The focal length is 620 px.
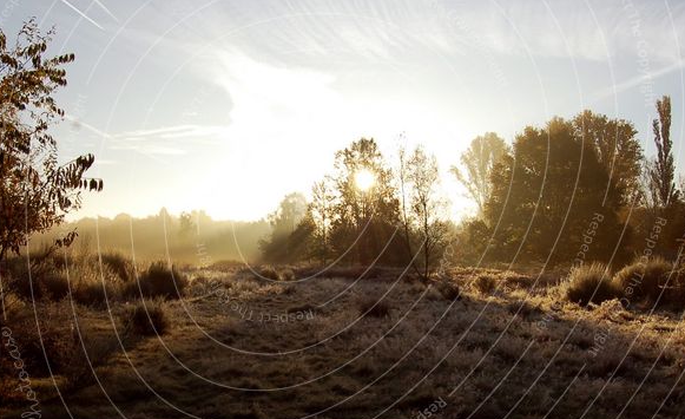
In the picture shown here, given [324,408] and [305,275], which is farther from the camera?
[305,275]

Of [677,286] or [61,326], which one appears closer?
[61,326]

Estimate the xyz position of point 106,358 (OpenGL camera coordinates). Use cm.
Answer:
(-485, -305, -1238)

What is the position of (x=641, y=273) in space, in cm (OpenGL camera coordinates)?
(1071, -230, -2286)

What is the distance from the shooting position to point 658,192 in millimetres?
42785

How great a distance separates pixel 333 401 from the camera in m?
10.5

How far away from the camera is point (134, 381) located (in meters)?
10.9

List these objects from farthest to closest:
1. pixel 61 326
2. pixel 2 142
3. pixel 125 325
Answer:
pixel 125 325 → pixel 61 326 → pixel 2 142

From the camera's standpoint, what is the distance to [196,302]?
2163 centimetres

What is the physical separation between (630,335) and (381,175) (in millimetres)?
21209

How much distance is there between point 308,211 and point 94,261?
2248cm

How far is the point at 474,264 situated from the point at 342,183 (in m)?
15.6

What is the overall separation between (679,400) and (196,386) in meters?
8.27

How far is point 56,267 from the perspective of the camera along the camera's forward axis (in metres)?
22.4

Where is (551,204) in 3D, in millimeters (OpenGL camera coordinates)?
(13963, 294, -42613)

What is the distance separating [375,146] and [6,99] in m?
28.0

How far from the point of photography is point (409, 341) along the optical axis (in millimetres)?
15262

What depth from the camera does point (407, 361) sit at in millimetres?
13319

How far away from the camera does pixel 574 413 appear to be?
9.77 metres

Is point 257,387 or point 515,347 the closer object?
point 257,387

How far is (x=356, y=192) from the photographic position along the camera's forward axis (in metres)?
38.4

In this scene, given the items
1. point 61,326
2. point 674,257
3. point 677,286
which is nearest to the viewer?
point 61,326

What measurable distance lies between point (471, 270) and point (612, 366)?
25215 millimetres
